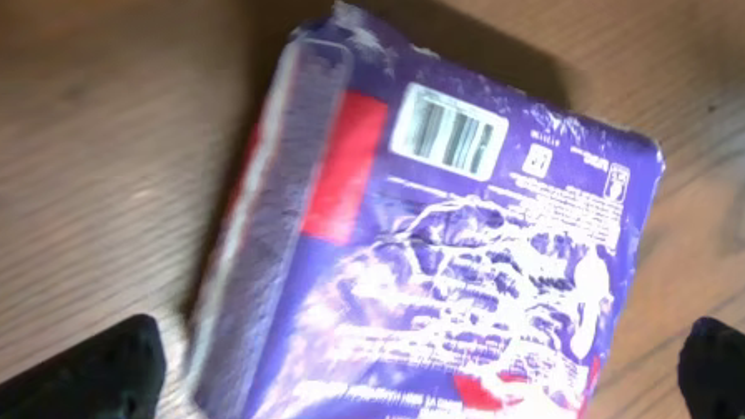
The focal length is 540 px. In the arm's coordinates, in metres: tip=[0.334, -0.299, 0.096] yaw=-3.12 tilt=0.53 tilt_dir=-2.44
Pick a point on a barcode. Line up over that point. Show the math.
Barcode: pixel (449, 132)
Where the gripper would land: (339, 270)
Gap right in the picture ≈ 0.030 m
Gap up in the picture ≈ 0.034 m
Picture right, in the arm's axes = (cos(yaw), sin(yaw)) = (cos(-3.12), sin(-3.12)) = (-1.000, -0.022)
Picture up, in the arm's axes = (-sin(yaw), cos(yaw)) = (0.022, -1.000)
Move = gap right × picture right + gap up × picture up = 0.030 × (-1.000, -0.022) + 0.034 × (0.022, -1.000) = (-0.029, -0.035) m
New position = tip + move = (0.334, -0.299) + (-0.029, -0.035) = (0.305, -0.334) m
Length of the move = √((-0.029)² + (-0.035)²) = 0.045 m
Lined up before moving (within 0.02 m)? 0.045 ≥ 0.02, so no
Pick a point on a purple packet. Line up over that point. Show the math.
Purple packet: pixel (419, 278)
Where the gripper would land: (339, 270)
Gap right in the picture ≈ 0.022 m
Gap up in the picture ≈ -0.004 m
Picture right, in the arm's axes = (cos(yaw), sin(yaw)) = (cos(-3.12), sin(-3.12)) = (-1.000, -0.022)
Picture up, in the arm's axes = (-sin(yaw), cos(yaw)) = (0.022, -1.000)
Move = gap right × picture right + gap up × picture up = 0.022 × (-1.000, -0.022) + (-0.004) × (0.022, -1.000) = (-0.022, 0.004) m
New position = tip + move = (0.334, -0.299) + (-0.022, 0.004) = (0.312, -0.295) m
Length of the move = √((-0.022)² + 0.004²) = 0.022 m
Lined up before moving (within 0.02 m)? 0.022 ≥ 0.02, so no
